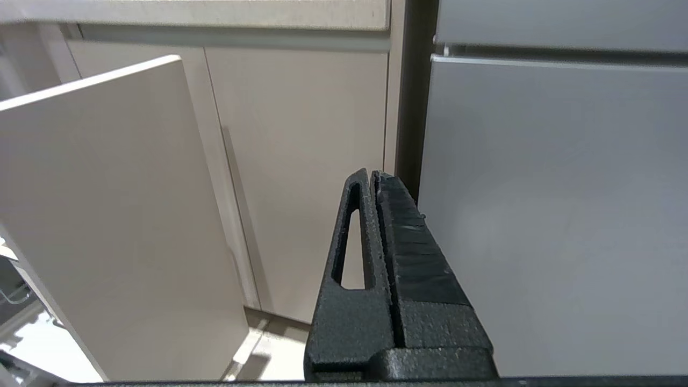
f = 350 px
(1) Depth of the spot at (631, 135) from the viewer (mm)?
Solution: approx. 371 mm
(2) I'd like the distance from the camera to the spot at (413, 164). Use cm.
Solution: approx. 58.4 cm
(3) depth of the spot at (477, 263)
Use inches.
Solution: approx. 20.6 in
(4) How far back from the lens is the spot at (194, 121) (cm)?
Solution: approx. 58.5 cm
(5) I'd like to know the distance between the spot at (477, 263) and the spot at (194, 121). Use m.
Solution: approx. 0.515 m
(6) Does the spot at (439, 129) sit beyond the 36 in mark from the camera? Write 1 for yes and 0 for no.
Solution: 0
